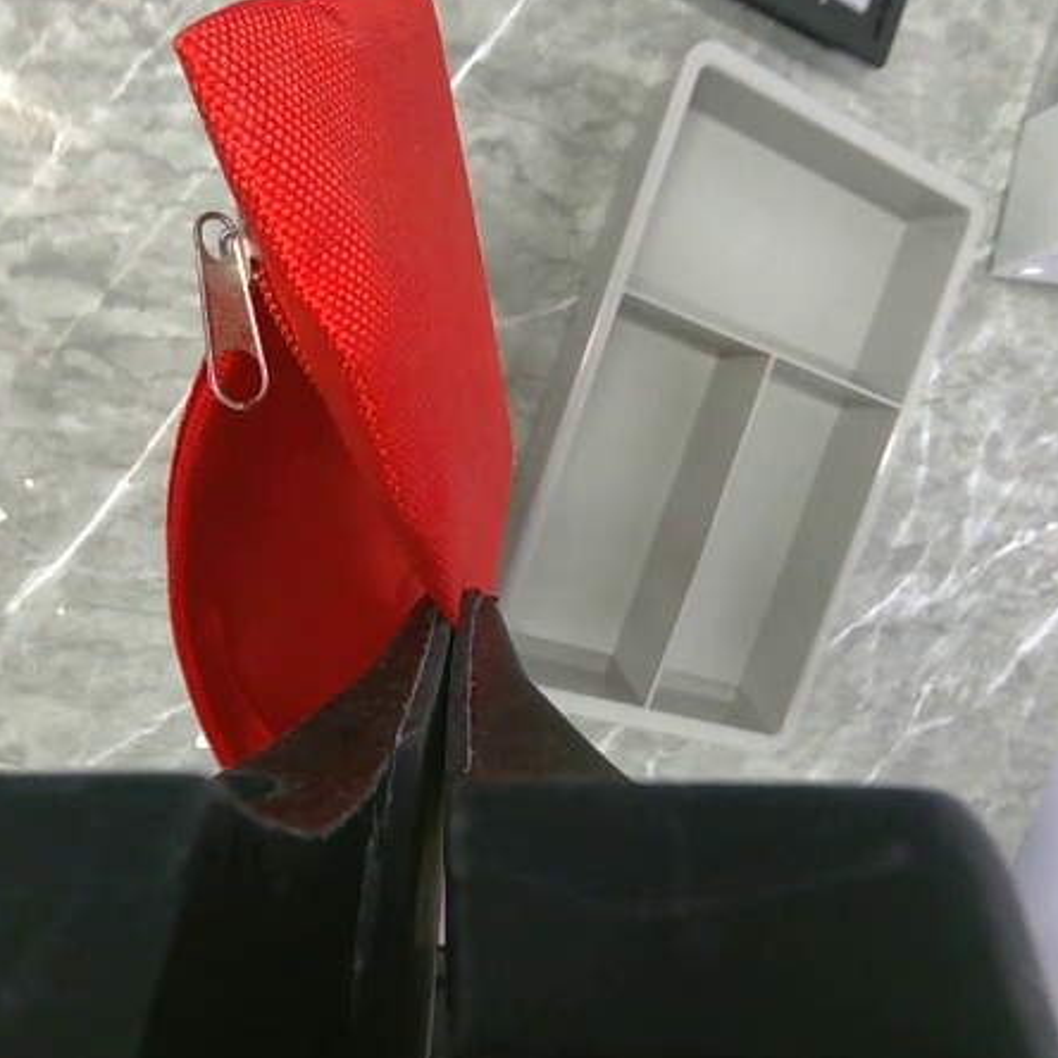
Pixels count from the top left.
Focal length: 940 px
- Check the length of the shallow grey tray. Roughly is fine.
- Roughly 23cm at its longest.
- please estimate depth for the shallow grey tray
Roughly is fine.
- About 37cm from the camera.
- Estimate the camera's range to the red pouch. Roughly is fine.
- Approximately 17cm.
